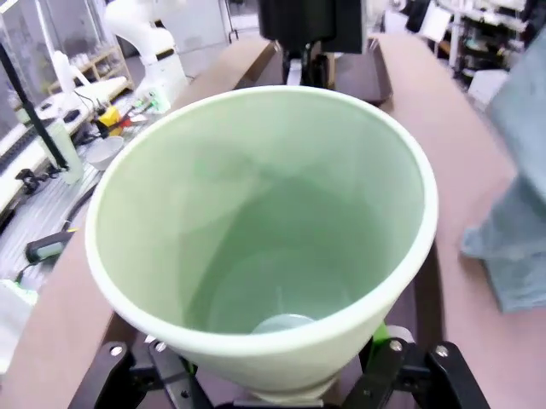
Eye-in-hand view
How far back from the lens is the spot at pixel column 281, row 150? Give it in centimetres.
12 cm
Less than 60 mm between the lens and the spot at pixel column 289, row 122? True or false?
false
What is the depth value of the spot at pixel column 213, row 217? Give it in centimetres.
13 cm
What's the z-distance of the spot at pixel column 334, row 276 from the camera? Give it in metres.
0.15 m
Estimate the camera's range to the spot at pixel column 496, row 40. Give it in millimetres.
1977 mm
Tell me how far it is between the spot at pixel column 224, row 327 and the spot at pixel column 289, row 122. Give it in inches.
4 in
